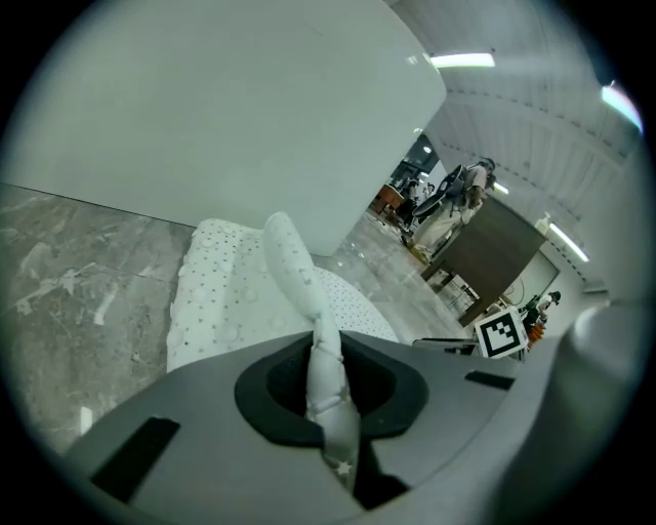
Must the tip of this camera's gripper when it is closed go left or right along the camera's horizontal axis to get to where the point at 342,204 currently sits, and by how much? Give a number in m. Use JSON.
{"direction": "right", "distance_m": 0.030}

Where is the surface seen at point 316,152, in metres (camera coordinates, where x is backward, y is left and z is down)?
(-0.242, 0.018, -0.190)

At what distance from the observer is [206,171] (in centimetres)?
19.1

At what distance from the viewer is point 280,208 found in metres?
0.29

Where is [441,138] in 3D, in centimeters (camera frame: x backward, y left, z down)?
(-284.0, -298.1, -313.5)

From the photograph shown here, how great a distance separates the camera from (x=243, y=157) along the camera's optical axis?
0.20 meters

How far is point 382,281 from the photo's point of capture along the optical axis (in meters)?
0.53

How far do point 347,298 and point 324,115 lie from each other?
356 millimetres

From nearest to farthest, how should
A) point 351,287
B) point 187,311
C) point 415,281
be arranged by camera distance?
1. point 187,311
2. point 351,287
3. point 415,281

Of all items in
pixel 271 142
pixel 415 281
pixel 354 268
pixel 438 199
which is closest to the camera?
pixel 271 142

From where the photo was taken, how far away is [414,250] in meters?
1.75

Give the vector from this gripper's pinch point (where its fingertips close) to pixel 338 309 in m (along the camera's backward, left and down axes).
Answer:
(-0.180, -0.016, 0.043)

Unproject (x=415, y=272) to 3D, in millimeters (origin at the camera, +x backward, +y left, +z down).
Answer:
(-998, -628, 92)

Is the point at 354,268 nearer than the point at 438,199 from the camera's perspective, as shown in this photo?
Yes

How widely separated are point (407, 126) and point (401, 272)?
0.66m

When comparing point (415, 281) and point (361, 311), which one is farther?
point (415, 281)

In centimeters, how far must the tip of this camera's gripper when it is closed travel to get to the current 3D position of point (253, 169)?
26.6

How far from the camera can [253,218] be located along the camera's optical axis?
0.928ft

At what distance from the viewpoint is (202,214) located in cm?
23.3

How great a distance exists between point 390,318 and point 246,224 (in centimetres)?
40.6

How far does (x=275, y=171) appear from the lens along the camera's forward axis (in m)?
0.24

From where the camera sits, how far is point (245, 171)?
0.719ft

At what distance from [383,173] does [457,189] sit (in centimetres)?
183.7

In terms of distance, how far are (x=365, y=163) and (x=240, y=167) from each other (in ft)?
0.80

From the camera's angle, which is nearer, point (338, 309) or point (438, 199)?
point (338, 309)

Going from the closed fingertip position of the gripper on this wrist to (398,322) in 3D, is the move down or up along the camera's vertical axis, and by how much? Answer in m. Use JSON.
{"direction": "down", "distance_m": 0.118}

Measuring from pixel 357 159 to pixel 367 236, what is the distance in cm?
69.9
